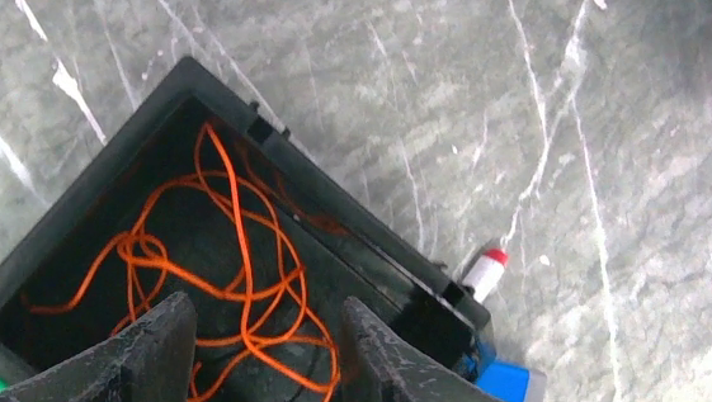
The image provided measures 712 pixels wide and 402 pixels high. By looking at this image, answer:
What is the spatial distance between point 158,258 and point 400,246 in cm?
11.5

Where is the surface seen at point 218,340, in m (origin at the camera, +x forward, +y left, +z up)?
(0.247, 0.064, -0.065)

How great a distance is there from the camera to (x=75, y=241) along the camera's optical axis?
6.77 inches

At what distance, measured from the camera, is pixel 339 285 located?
0.866ft

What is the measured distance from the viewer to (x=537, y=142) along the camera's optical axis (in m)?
0.300

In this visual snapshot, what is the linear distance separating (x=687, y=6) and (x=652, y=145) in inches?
3.08

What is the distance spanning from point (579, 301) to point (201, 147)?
211 mm

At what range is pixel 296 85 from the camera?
268 millimetres

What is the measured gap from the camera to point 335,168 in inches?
10.65

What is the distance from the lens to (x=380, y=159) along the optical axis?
0.909 ft

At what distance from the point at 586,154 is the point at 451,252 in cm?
9.2

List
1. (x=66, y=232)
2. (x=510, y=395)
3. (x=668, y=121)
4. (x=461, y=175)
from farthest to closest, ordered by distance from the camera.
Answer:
1. (x=668, y=121)
2. (x=461, y=175)
3. (x=510, y=395)
4. (x=66, y=232)

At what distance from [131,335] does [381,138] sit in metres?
0.193

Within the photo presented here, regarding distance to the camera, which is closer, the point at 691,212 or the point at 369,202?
the point at 369,202

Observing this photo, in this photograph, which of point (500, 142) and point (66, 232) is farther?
point (500, 142)

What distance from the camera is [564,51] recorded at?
30.7cm

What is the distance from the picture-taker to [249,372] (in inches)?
9.85

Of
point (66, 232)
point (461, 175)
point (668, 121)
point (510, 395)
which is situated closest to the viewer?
point (66, 232)

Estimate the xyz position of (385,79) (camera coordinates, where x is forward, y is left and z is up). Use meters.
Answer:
(0.280, -0.013, 0.060)

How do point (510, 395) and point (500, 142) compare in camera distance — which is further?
point (500, 142)

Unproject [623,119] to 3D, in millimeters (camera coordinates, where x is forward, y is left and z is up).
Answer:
(314, -141, 43)

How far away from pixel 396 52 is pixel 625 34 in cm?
12.8

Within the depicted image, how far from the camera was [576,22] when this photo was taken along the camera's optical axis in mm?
309
